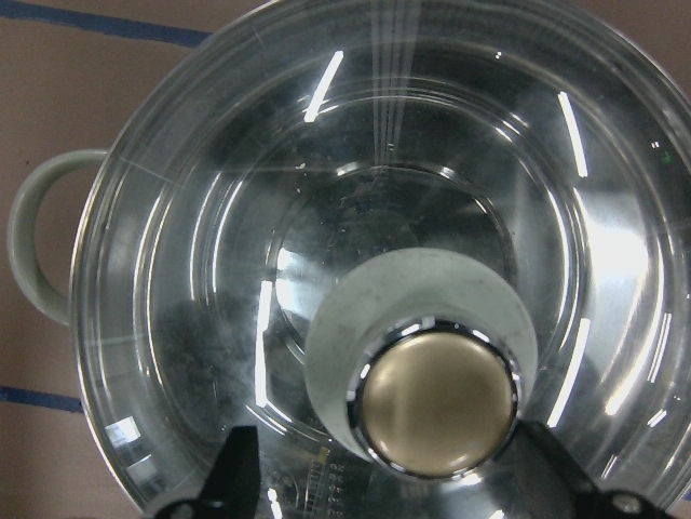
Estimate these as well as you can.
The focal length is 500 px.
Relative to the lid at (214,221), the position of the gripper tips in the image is lower.
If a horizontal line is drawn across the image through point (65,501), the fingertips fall above it.
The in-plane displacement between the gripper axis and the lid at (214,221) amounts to 7.9 centimetres to the left and 6.9 centimetres up.
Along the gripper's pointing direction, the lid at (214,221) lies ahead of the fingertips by 9.5 centimetres.
